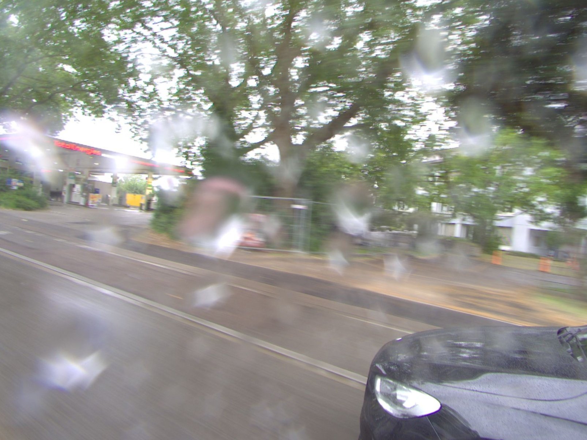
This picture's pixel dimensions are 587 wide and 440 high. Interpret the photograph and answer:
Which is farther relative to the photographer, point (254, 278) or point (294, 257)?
point (294, 257)

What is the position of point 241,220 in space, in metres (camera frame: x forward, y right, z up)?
(12.96, -1.82, -0.01)

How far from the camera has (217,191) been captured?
1432 centimetres

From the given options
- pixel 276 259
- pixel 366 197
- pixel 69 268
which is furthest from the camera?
pixel 366 197

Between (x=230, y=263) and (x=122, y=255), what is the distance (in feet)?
9.65

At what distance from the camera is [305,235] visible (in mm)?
12808

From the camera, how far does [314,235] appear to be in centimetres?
1506

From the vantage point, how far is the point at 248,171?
14.3 m

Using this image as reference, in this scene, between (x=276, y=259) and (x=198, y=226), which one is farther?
(x=198, y=226)

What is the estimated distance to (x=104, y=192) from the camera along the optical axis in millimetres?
61829

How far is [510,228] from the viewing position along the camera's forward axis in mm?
37832

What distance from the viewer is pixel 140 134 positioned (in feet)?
108

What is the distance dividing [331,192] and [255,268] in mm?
6479

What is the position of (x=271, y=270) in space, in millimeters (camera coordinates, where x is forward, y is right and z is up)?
(9739, -579, -1295)

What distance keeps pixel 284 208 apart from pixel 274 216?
0.55 metres

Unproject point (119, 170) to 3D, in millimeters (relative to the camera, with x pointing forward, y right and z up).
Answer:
(49432, -23041, 6324)

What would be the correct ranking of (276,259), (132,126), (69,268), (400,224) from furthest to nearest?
(400,224)
(132,126)
(276,259)
(69,268)

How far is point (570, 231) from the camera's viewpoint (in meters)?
8.41

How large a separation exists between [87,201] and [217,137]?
20362 mm

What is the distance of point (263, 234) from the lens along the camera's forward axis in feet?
43.4

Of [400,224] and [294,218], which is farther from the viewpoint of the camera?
[400,224]

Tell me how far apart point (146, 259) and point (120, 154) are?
1304 inches

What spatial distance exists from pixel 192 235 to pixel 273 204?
350 cm
